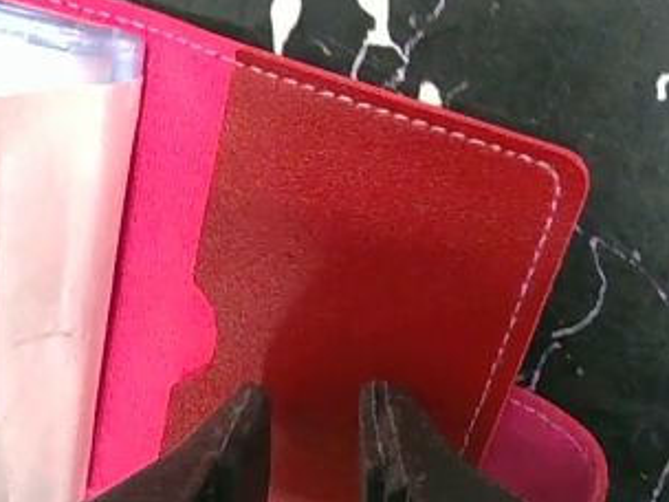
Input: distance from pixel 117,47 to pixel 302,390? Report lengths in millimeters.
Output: I'd say 66mm.
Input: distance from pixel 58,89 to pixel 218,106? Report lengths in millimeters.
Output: I'd say 25mm.
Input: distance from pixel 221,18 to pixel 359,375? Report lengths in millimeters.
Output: I'd say 64mm.
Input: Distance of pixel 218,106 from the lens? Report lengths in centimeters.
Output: Roughly 14.4cm.
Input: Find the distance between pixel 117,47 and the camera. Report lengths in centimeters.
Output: About 14.4cm.
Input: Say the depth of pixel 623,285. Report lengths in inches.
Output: 5.3in or so.
